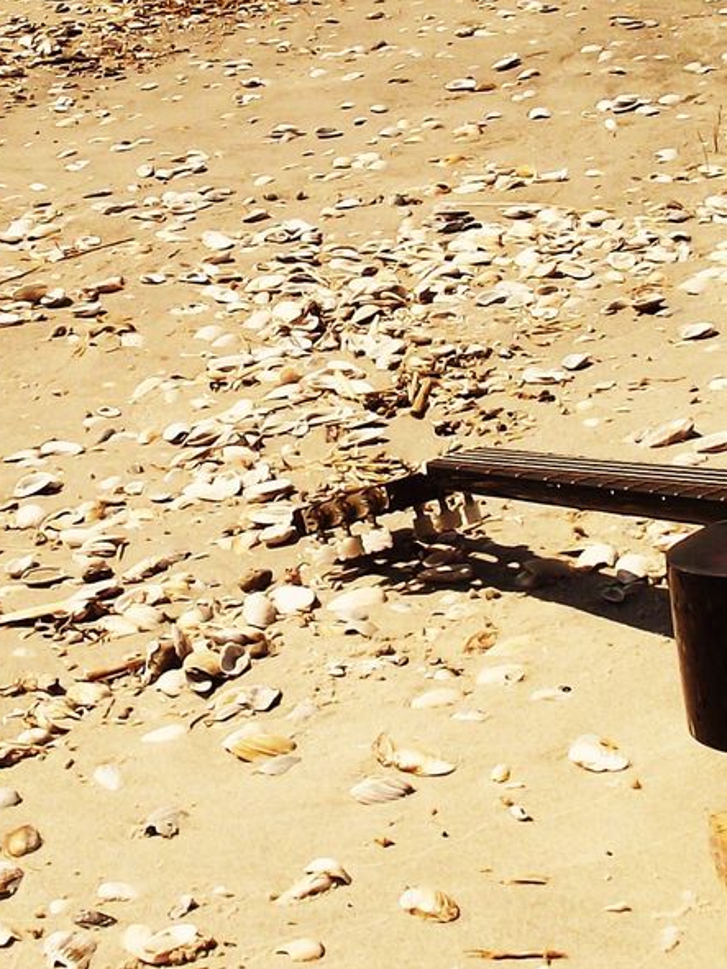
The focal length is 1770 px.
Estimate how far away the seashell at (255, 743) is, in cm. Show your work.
Endpoints: (224, 746), (296, 746)
Real size: about 14.5 cm
Size in pixels = 296 - 224 = 72 px
Depth = focal length * real size / size in pixels = 1770 * 14.5 / 72 = 356.5 cm
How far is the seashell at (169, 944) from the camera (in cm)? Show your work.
Endpoints: (123, 948), (214, 939)
Real size: about 15.2 cm
Size in pixels = sqrt((214 - 123)^2 + (948 - 939)^2) = 91 px
Depth = focal length * real size / size in pixels = 1770 * 15.2 / 91 = 295.6 cm
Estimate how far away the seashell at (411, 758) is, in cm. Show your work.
Endpoints: (373, 743), (450, 776)
Real size: about 16.0 cm
Size in pixels = sqrt((450 - 373)^2 + (776 - 743)^2) = 84 px
Depth = focal length * real size / size in pixels = 1770 * 16.0 / 84 = 337.1 cm
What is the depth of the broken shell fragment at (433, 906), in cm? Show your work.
Endpoints: (399, 899), (460, 912)
Real size: about 10.2 cm
Size in pixels = sqrt((460 - 399)^2 + (912 - 899)^2) = 62 px
Depth = focal length * real size / size in pixels = 1770 * 10.2 / 62 = 291.2 cm
